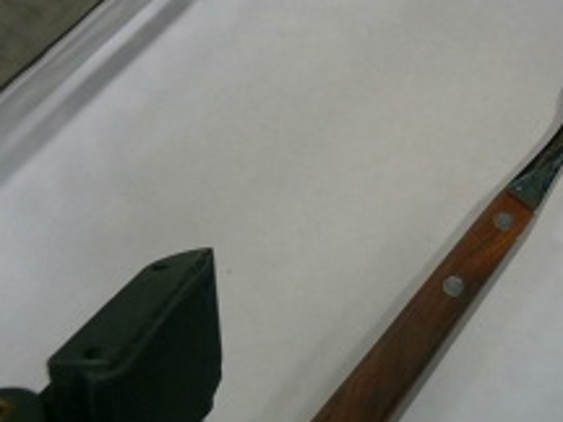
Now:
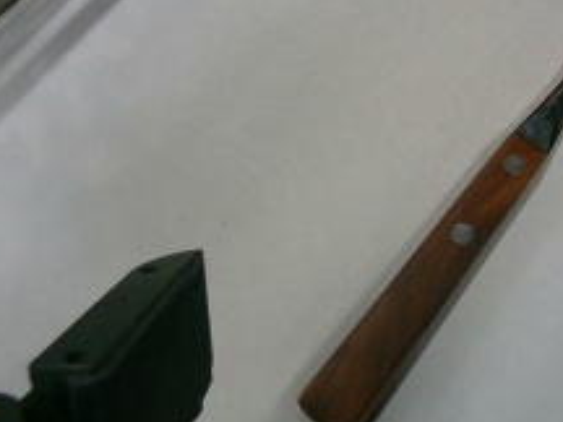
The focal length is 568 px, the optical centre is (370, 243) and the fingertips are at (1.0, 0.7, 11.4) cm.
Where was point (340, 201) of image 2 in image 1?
[339, 252]
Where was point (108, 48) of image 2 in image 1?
[124, 102]
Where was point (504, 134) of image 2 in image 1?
[494, 191]
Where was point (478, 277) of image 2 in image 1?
[467, 328]
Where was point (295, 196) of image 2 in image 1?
[297, 246]
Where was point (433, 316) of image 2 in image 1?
[425, 365]
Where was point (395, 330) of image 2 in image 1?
[389, 376]
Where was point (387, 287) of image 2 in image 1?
[382, 335]
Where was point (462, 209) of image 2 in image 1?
[454, 262]
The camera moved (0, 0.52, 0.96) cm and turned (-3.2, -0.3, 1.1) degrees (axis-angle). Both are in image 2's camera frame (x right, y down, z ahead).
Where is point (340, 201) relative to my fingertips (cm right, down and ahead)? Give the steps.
Match in image 1: (339, 252)
Lens distortion: small
Without the rotation = (339, 252) rotated by (3.2, 0.3, -1.1) degrees = (342, 221)
Shift in y = 221 - 201 = 20 px
Pixels from centre = 221 - 243 = -22 px
Depth = (focal length × move down - pixels from centre × move ahead) / shift = (568 × 0.52 - (-22) × 0.96) / 20 = (295.36 - (-21.12)) / 20 = 316.48 / 20 = 15.8 cm
Right of the camera = (x - centre x) × depth / focal length = (340 - 370) × 15.8 / 568 = -0.8 cm
Down from the camera = (y - centre y) × depth / focal length = (201 - 243) × 15.8 / 568 = -1.2 cm
Offset = (right, down, depth) - fingertips = (-0.8, -1.2, 15.8) - (1.0, 0.7, 11.4) = (-1.8, -1.9, 4.4) cm
If I closed now, would that point be between the fingertips? no
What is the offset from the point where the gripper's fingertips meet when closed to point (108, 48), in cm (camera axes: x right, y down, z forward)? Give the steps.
Match in image 1: (124, 102)
Lens distortion: small
Without the rotation = (124, 102) rotated by (3.2, 0.3, -1.1) degrees = (121, 73)
Shift in y = 73 - 48 = 25 px
Pixels from centre = 73 - 243 = -170 px
Depth = (focal length × move down - pixels from centre × move ahead) / shift = (568 × 0.52 - (-170) × 0.96) / 25 = (295.36 - (-163.2)) / 25 = 458.56 / 25 = 18.3 cm
Right of the camera = (x - centre x) × depth / focal length = (108 - 370) × 18.3 / 568 = -8.4 cm
Down from the camera = (y - centre y) × depth / focal length = (48 - 243) × 18.3 / 568 = -6.3 cm
Offset = (right, down, depth) - fingertips = (-8.4, -6.3, 18.3) - (1.0, 0.7, 11.4) = (-9.4, -7.0, 6.9) cm
If I closed now, would that point be between the fingertips? no
